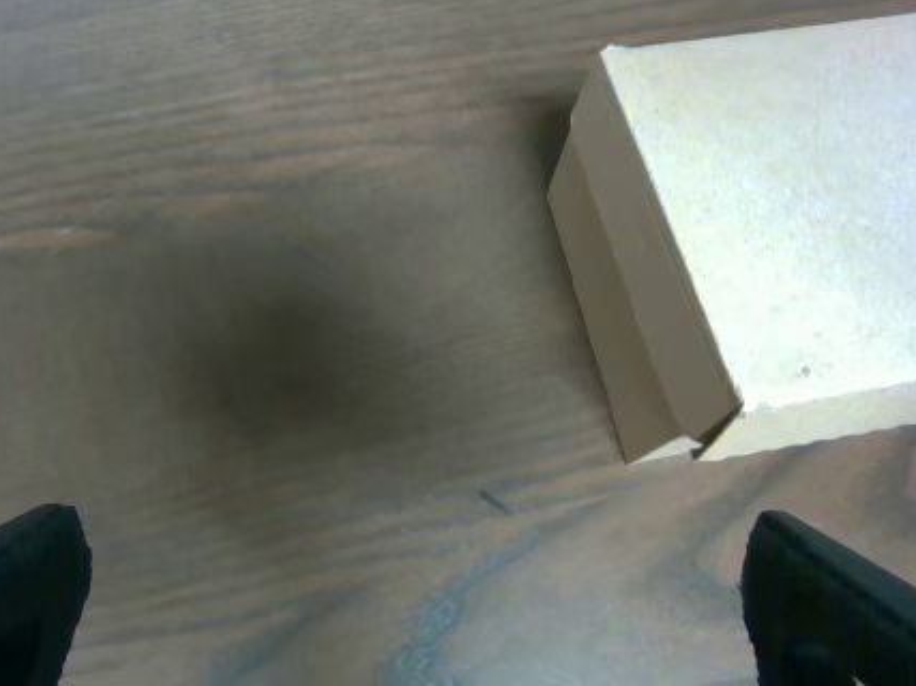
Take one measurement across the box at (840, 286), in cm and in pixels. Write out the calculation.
Physical span ≈ 14.9 cm
Endpoints: (809, 28), (858, 432)
Apparent span = √((858 - 809)² + (432 - 28)²) = 407 px
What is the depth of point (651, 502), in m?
0.285
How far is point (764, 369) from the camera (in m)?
0.198
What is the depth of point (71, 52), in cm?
37.2
